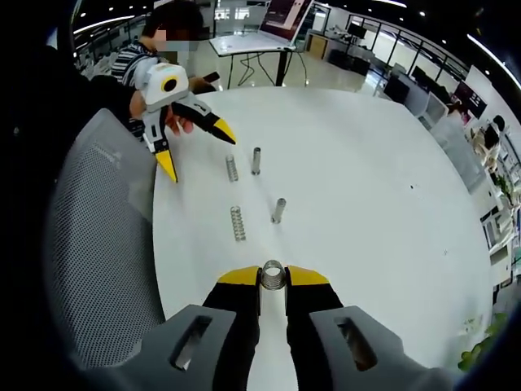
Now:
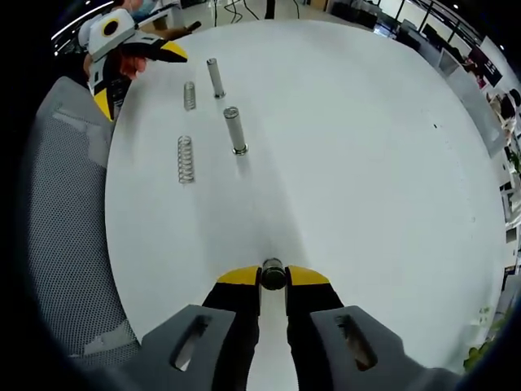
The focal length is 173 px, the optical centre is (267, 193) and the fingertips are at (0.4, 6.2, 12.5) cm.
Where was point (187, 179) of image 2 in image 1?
[240, 237]
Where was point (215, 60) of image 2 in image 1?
[259, 150]
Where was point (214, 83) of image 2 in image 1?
[252, 162]
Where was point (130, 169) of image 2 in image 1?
[184, 222]
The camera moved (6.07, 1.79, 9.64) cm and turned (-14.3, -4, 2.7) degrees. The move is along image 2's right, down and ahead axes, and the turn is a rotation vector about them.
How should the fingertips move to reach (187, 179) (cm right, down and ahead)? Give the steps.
In image 1: (240, 237)
Lens distortion: too large to triangulate
Depth ≈ 16.4 cm
Right of the camera ≈ -8.2 cm
Down from the camera ≈ -1.4 cm
From the fingertips = (right, down, depth) − fingertips = (-8.2, -1.4, 16.4) − (0.4, 6.2, 12.5) = (-8.6, -7.6, 3.9) cm
Would closing now pinch that exact spot? no
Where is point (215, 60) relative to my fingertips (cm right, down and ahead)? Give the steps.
In image 1: (259, 150)
Lens distortion: too large to triangulate
Depth ≈ 14.8 cm
Right of the camera ≈ -5.9 cm
Down from the camera ≈ -15.1 cm
From the fingertips = (right, down, depth) − fingertips = (-5.9, -15.1, 14.8) − (0.4, 6.2, 12.5) = (-6.3, -21.3, 2.3) cm
Would closing now pinch that exact spot? no
